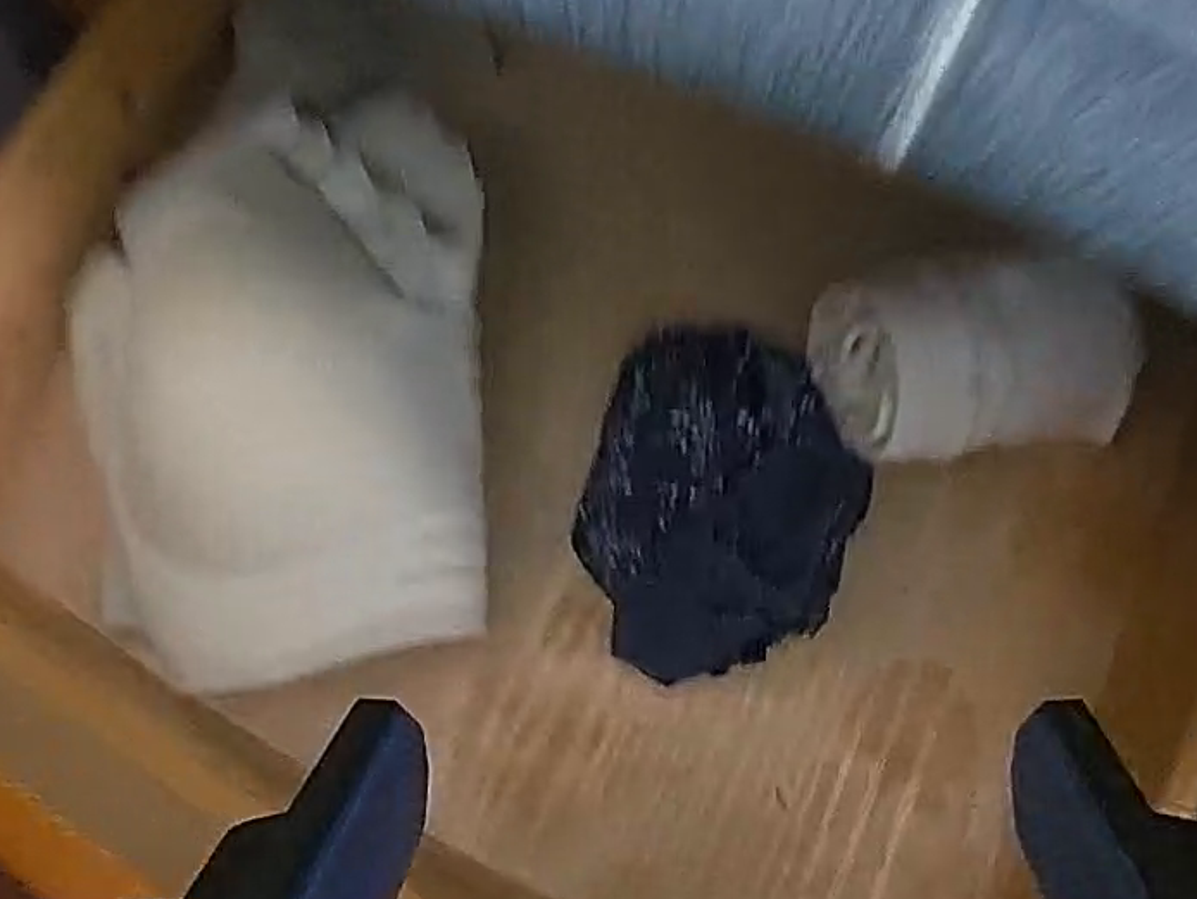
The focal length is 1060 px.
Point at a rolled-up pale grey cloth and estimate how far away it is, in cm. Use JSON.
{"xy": [977, 358], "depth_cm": 27.3}
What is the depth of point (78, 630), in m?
0.26
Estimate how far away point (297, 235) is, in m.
0.26
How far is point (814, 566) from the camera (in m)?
0.26
